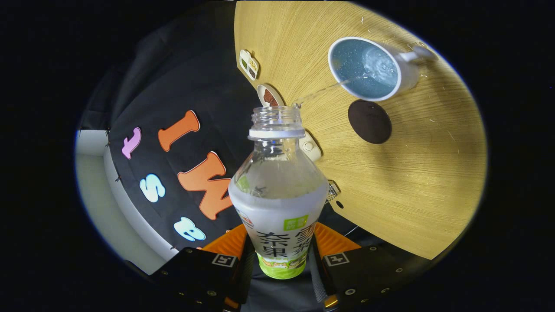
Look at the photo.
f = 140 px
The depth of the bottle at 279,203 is 7.1 cm.
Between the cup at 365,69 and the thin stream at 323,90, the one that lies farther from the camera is the thin stream.
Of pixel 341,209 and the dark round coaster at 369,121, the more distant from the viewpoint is pixel 341,209.
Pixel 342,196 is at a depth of 52.0 cm.
